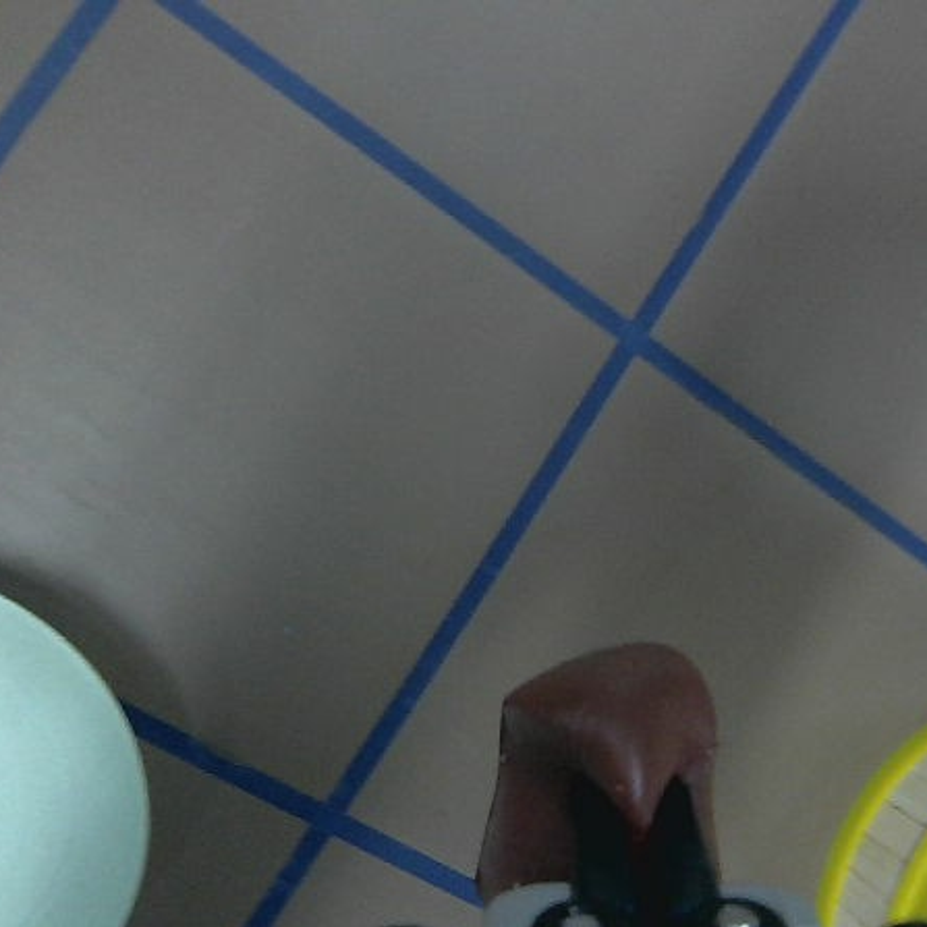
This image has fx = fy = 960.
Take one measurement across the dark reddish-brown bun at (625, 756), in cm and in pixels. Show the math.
Actual size ≈ 3.9 cm
Edges: (494, 788), (716, 734)
Size in the image = sqrt((716 - 494)^2 + (788 - 734)^2) = 228 px
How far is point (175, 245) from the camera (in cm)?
36.9
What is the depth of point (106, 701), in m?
0.350
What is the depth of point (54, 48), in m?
0.352
